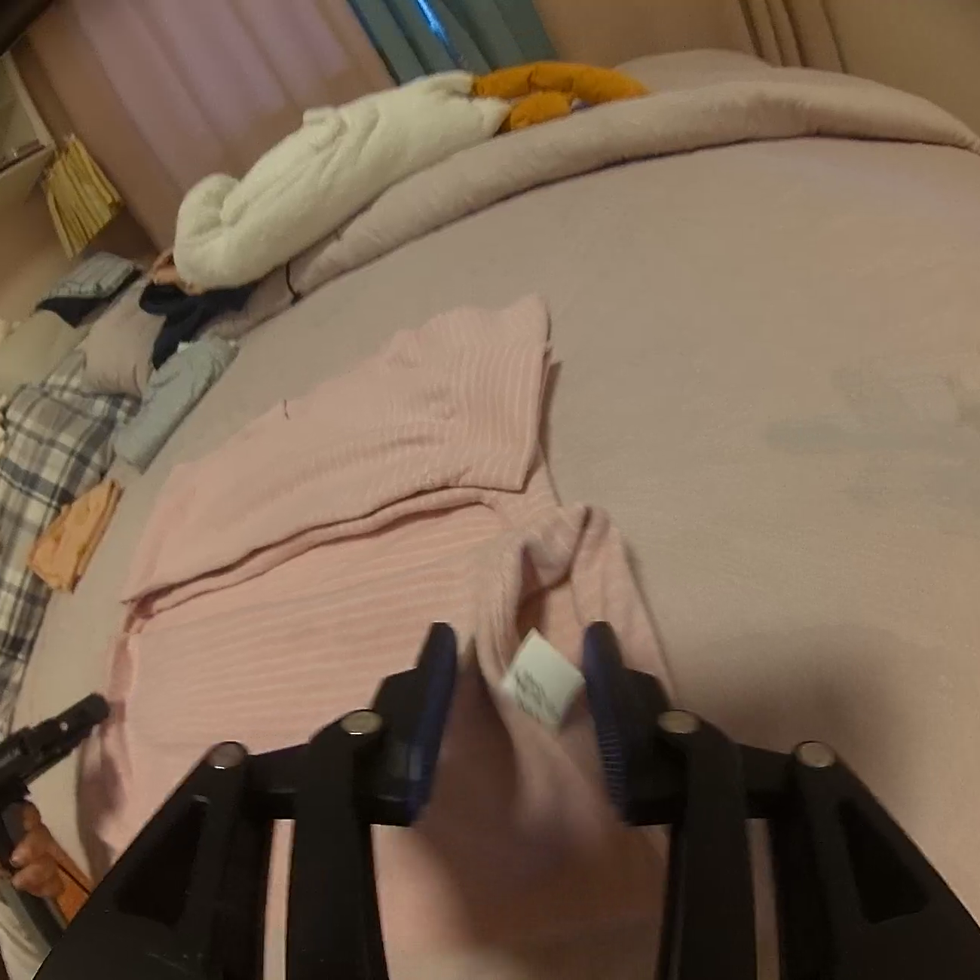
(1) what's the real distance the white plush at (x=238, y=229) to the grey garment at (x=184, y=379)
[centimetres] Number only.
Solution: 21.6
(2) What's the distance to the white care label from the camera position in centimetres? Number only.
Solution: 12.2
(3) Let's figure out how wide the white care label is. [centimetres] Number only.
Solution: 2.0
